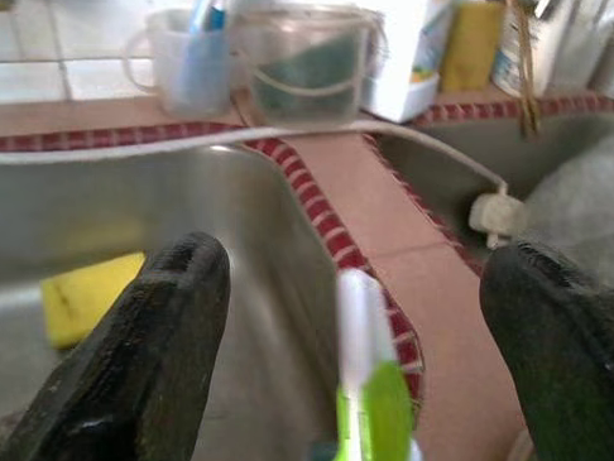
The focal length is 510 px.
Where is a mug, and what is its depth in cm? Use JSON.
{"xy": [191, 63], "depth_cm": 42.2}
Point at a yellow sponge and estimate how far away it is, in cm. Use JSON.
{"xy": [78, 297], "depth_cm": 44.4}
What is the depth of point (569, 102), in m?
0.599
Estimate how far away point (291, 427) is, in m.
0.399
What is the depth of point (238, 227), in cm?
48.0
